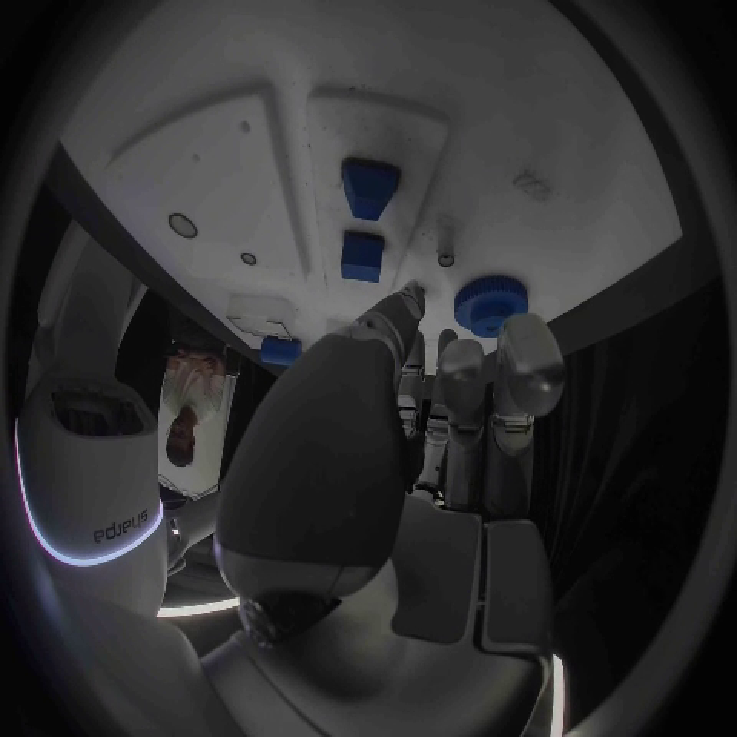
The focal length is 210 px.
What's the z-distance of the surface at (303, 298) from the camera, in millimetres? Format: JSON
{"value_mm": 193}

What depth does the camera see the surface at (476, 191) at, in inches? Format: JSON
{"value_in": 3}

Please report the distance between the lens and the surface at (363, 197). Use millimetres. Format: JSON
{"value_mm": 67}

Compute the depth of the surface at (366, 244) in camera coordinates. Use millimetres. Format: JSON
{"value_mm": 105}

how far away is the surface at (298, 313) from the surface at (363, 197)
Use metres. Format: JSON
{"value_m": 0.18}

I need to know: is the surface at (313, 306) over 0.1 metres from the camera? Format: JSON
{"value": true}

